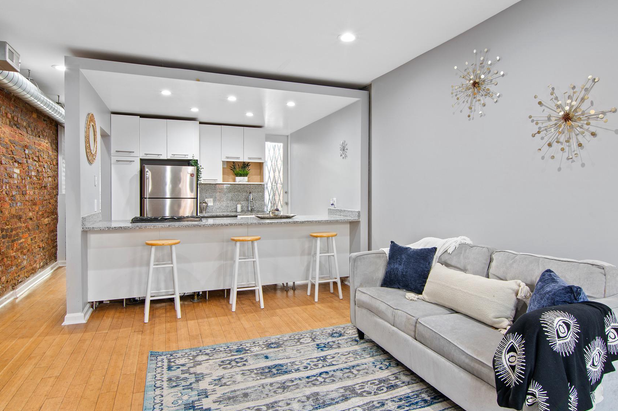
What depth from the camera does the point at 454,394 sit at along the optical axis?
2016 millimetres

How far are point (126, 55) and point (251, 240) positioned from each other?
7.18 feet

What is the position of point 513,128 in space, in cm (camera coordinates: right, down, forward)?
(148, -55, 278)

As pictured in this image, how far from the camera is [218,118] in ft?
20.4

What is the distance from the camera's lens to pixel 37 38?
357cm

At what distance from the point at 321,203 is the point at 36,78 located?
155 inches

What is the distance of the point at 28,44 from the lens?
12.3 ft

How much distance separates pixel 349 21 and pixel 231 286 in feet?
9.79

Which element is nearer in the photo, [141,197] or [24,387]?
[24,387]

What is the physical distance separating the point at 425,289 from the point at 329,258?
7.59 ft

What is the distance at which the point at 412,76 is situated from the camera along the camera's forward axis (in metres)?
3.96

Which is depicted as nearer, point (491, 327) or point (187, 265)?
point (491, 327)

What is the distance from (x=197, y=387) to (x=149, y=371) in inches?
18.0

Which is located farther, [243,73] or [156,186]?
[156,186]

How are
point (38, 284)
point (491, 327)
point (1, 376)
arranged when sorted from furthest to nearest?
1. point (38, 284)
2. point (1, 376)
3. point (491, 327)

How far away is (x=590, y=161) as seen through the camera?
2.27 meters

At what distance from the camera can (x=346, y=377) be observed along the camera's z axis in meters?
2.56

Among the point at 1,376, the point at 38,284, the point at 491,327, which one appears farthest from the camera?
the point at 38,284

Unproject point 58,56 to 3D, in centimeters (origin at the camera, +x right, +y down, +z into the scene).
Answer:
(-245, -146, 404)

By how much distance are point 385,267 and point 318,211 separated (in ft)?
10.1

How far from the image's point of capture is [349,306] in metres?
4.26

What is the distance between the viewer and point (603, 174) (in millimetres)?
2191

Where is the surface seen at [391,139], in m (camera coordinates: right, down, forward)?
(0.92, -0.72, 4.34)
